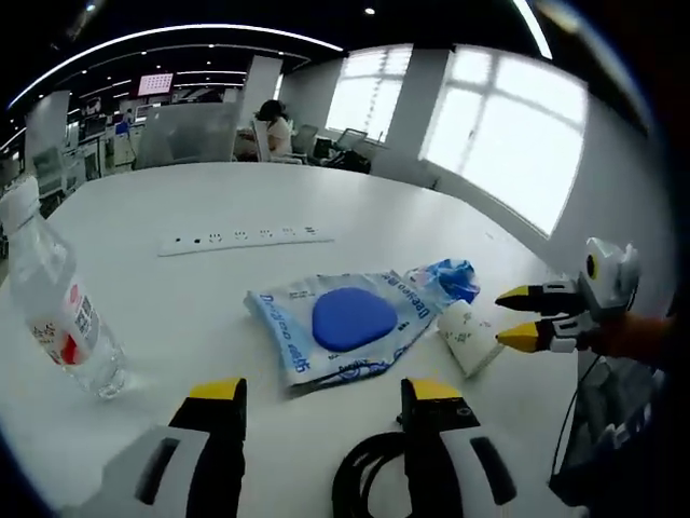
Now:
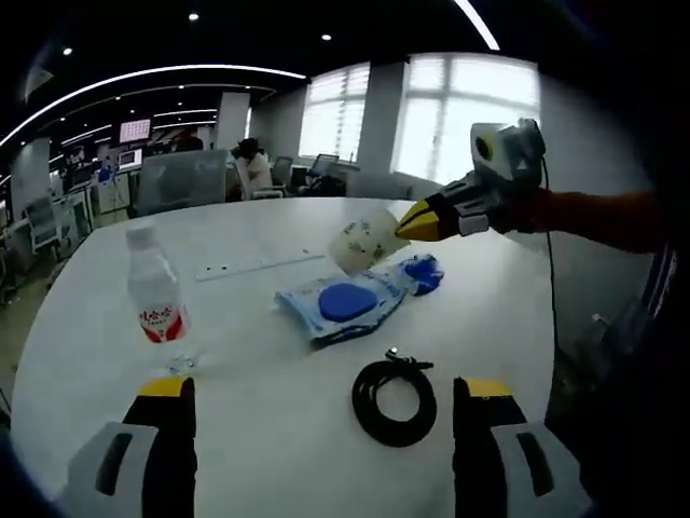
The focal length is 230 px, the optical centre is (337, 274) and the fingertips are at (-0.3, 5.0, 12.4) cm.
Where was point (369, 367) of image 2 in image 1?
[368, 439]
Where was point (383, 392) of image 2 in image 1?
[381, 481]
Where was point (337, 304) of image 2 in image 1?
[340, 323]
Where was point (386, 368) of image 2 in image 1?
[391, 442]
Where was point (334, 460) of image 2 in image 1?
out of view
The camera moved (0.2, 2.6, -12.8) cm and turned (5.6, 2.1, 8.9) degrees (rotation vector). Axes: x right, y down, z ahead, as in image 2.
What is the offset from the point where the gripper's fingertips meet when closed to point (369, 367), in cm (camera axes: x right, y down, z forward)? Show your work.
Same point in image 1: (368, 439)
Lens distortion: too large to triangulate
Depth by eye ≈ 26.5 cm
Right of the camera ≈ 3.9 cm
Down from the camera ≈ 11.5 cm
From the fingertips = (right, down, depth) − fingertips = (3.9, 11.5, 26.5) − (-0.3, 5.0, 12.4) = (4.2, 6.5, 14.1) cm
If I closed now, would that point be between the fingertips? no
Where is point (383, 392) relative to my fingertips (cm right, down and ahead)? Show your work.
Same point in image 1: (381, 481)
Lens distortion: too large to triangulate
Depth by eye ≈ 24.1 cm
Right of the camera ≈ 5.4 cm
Down from the camera ≈ 13.9 cm
From the fingertips = (right, down, depth) − fingertips = (5.4, 13.9, 24.1) − (-0.3, 5.0, 12.4) = (5.7, 8.9, 11.7) cm
If I closed now, would that point be between the fingertips? no
